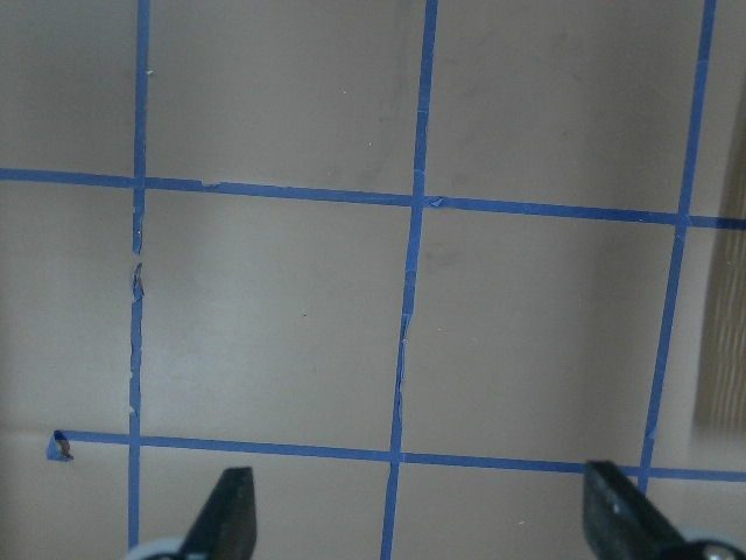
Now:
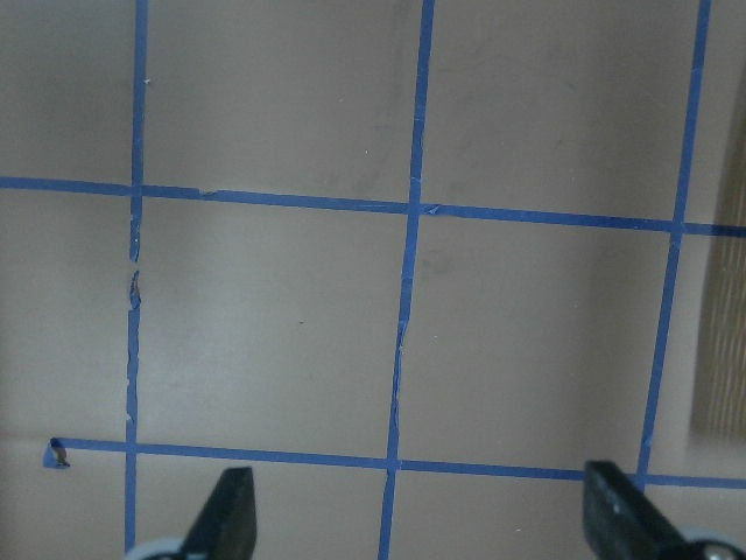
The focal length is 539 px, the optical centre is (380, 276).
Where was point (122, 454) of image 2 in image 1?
[126, 447]
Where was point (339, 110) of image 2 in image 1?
[343, 101]
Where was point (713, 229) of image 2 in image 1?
[718, 221]
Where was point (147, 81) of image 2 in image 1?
[149, 72]
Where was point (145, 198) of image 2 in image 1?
[147, 190]
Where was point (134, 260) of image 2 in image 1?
[137, 252]
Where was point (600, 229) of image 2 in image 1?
[605, 221]
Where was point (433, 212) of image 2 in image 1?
[436, 205]
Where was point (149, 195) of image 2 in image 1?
[152, 187]
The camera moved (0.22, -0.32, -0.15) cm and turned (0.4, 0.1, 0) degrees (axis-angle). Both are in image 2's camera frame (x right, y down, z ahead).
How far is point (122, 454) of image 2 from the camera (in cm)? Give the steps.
In image 1: (126, 447)
Lens distortion: small
With the camera's turn undone = (126, 447) rotated by (-0.4, -0.1, 0) degrees = (124, 451)
Disparity in y = 451 − 454 = -3 px, too small to triangulate
Depth ≈ 50.6 cm
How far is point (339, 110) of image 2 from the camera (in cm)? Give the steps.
In image 1: (343, 101)
Lens distortion: small
With the camera's turn undone = (343, 101) rotated by (-0.4, -0.1, 0) degrees = (342, 105)
Disparity in y = 105 − 110 = -5 px, too small to triangulate
Depth ≈ 46.7 cm
